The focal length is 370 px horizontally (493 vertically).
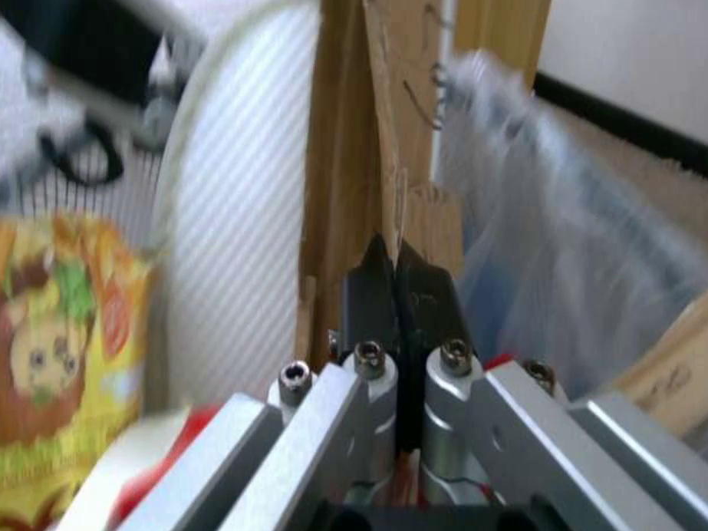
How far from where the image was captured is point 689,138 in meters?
0.739

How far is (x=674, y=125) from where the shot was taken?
0.753 metres

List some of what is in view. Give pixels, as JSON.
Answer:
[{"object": "slipper", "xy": [239, 254]}]

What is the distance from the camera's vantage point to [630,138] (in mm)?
822

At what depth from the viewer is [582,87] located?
2.914 feet

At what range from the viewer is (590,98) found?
87.6cm

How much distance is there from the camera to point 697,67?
69.9 centimetres

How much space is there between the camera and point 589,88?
87.4 centimetres

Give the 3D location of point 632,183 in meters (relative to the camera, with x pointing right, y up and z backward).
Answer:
(0.549, 0.122, -0.730)

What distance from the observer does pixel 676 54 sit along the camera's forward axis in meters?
0.720
